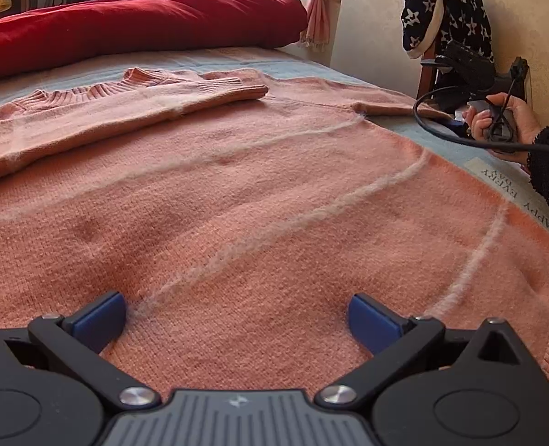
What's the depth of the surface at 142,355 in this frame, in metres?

0.11 m, roughly.

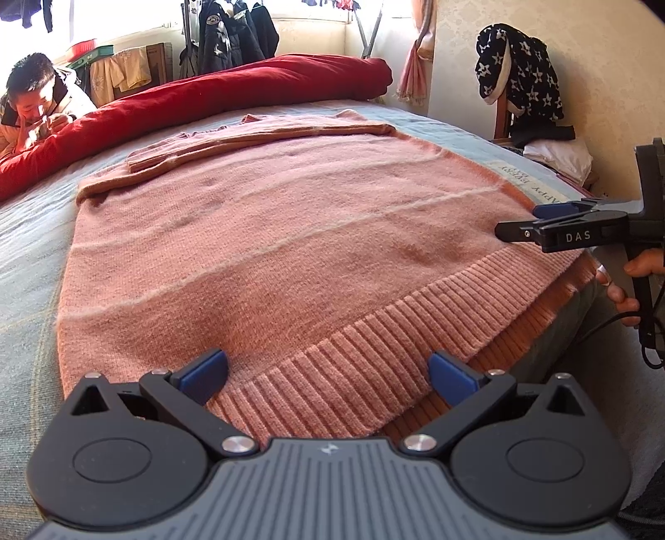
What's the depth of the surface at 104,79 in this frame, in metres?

1.08 m, roughly.

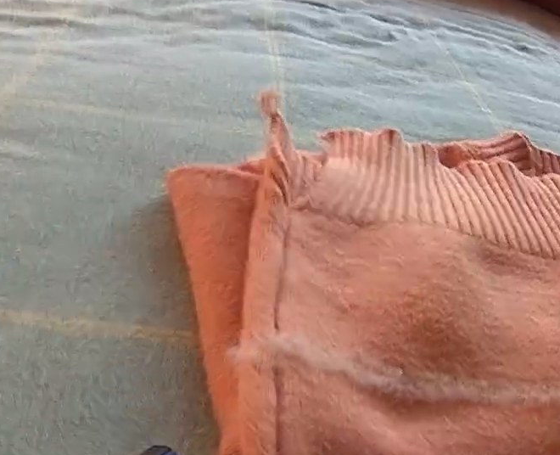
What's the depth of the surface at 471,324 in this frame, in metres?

0.22 m, roughly.

